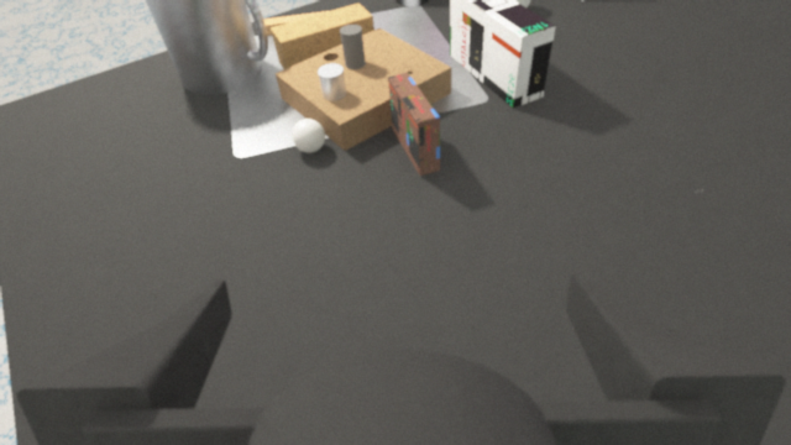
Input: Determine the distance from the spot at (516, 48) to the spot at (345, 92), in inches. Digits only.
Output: 7
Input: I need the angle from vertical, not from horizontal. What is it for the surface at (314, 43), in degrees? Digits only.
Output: 0
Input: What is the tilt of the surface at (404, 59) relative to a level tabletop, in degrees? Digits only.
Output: 0
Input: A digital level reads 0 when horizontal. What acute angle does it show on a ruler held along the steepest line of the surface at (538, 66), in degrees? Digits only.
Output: 90
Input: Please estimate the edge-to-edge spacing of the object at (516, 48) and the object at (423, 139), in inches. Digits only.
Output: 4
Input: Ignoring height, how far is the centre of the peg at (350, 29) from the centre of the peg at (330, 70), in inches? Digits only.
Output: 2
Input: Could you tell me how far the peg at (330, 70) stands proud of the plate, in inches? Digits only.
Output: 1
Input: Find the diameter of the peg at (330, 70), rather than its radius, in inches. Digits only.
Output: 1
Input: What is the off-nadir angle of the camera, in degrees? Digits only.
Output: 42
